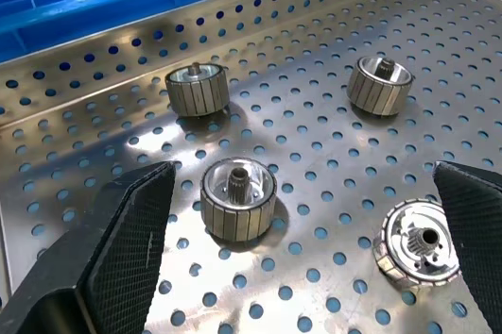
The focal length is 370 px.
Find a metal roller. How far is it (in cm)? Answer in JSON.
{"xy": [197, 87], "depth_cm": 21.1}
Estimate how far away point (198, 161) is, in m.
0.215
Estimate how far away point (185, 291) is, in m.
0.168
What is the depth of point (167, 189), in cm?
9.5
